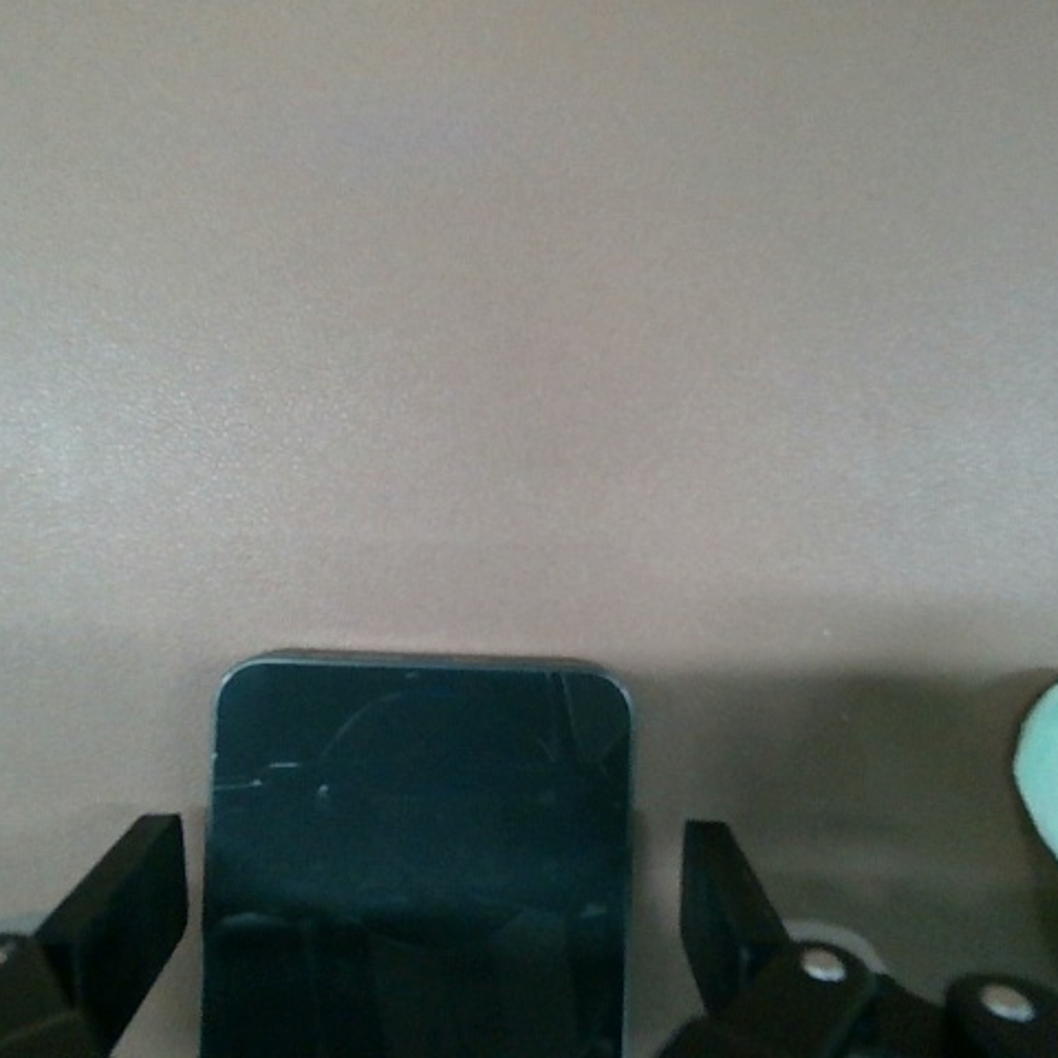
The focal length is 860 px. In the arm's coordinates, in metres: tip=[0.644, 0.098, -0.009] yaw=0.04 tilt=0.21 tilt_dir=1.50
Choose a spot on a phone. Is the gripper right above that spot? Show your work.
Phone: at (422, 847)
Where the gripper would land: (440, 842)
Gap right in the picture ≈ -0.002 m
Gap up in the picture ≈ 0.003 m
Picture right, in the arm's axes = (cos(yaw), sin(yaw)) = (cos(0.04), sin(0.04)) = (0.999, 0.040)
Picture up, in the arm's axes = (-sin(yaw), cos(yaw)) = (-0.040, 0.999)
Move = gap right · picture right + gap up · picture up = -0.002 · (0.999, 0.040) + 0.003 · (-0.040, 0.999) = (-0.002, 0.003) m
Goal = tip + move = (0.644, 0.098) + (-0.002, 0.003) = (0.642, 0.101) m
Distance to move = √((-0.002)² + 0.003²) = 0.004 m
Lined up (within 0.02 m)? 0.004 < 0.02, so yes
